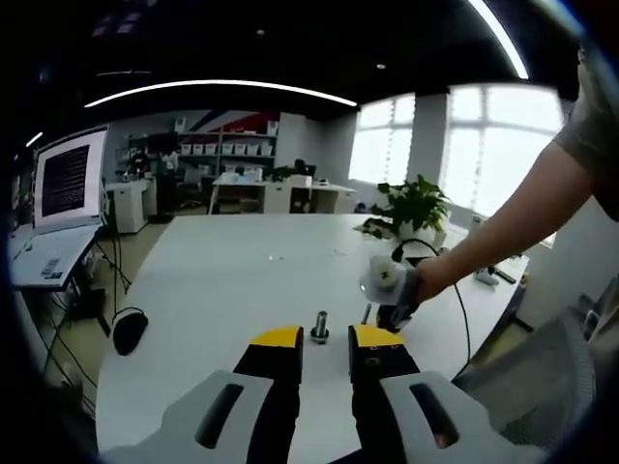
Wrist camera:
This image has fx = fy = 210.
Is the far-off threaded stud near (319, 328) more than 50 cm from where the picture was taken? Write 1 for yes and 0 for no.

0

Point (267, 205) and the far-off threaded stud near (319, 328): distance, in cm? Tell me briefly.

Looks like 300 cm.

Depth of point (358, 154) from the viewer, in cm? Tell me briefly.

429 cm.

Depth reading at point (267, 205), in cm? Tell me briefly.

Approximately 313 cm.

